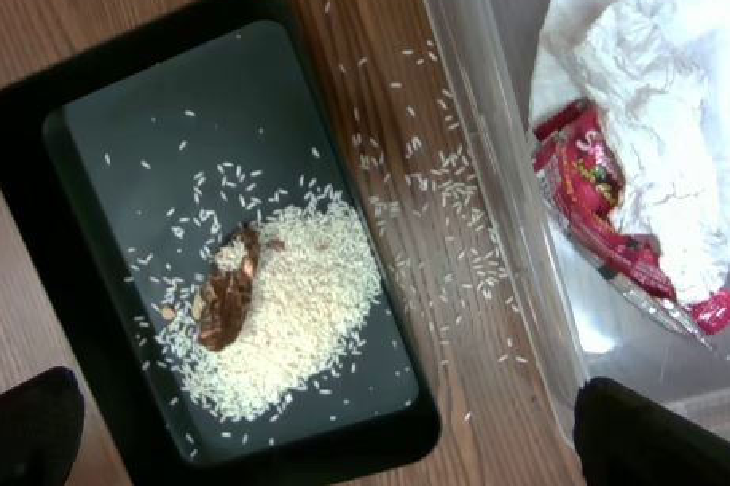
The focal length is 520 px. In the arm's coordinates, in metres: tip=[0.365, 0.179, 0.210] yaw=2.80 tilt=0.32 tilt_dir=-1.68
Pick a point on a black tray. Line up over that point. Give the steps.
Black tray: pixel (214, 62)
Going straight down, the gripper lands at: (359, 222)
Error right in the picture ≈ -0.083 m
Error up in the picture ≈ 0.091 m
Picture right, in the arm's axes = (cos(yaw), sin(yaw)) = (cos(2.80), sin(2.80)) = (-0.942, 0.335)
Picture up, in the arm's axes = (-sin(yaw), cos(yaw)) = (-0.335, -0.942)
Move = error right × picture right + error up × picture up = -0.083 × (-0.942, 0.335) + 0.091 × (-0.335, -0.942) = (0.048, -0.114) m
Goal = tip + move = (0.365, 0.179) + (0.048, -0.114) = (0.413, 0.065) m
Distance to move = √(0.048² + (-0.114)²) = 0.124 m
Lined up before the move (within 0.02 m)? 0.124 ≥ 0.02, so no
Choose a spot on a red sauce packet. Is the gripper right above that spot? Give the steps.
Red sauce packet: pixel (576, 166)
Going straight down, the gripper lands at: (359, 222)
Error right in the picture ≈ 0.111 m
Error up in the picture ≈ 0.035 m
Picture right, in the arm's axes = (cos(yaw), sin(yaw)) = (cos(2.80), sin(2.80)) = (-0.942, 0.335)
Picture up, in the arm's axes = (-sin(yaw), cos(yaw)) = (-0.335, -0.942)
Move = error right × picture right + error up × picture up = 0.111 × (-0.942, 0.335) + 0.035 × (-0.335, -0.942) = (-0.116, 0.004) m
Goal = tip + move = (0.365, 0.179) + (-0.116, 0.004) = (0.249, 0.183) m
Distance to move = √((-0.116)² + 0.004²) = 0.116 m
Lined up (within 0.02 m)? 0.116 ≥ 0.02, so no
